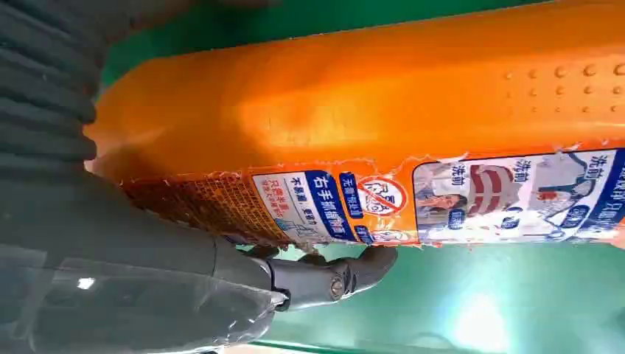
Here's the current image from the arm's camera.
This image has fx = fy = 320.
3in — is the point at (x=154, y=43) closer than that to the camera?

No

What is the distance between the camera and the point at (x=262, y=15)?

5.1in

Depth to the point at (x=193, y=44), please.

5.8in

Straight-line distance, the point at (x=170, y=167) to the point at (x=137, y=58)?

3.5in

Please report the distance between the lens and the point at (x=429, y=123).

3.0in

